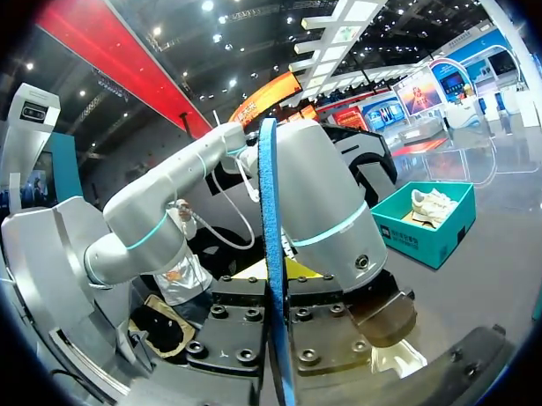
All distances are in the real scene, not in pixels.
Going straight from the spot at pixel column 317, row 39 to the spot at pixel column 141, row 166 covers 7.8 metres.
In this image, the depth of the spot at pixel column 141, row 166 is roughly 5.6 metres.
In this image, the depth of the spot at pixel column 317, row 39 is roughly 4.5 metres.
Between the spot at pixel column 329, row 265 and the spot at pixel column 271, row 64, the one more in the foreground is the spot at pixel column 329, row 265.
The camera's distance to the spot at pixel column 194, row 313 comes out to 1.0 metres.
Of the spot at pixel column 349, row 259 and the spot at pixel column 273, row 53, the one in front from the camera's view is the spot at pixel column 349, row 259.
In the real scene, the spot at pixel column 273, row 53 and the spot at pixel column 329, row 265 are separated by 6.9 metres, point to point.
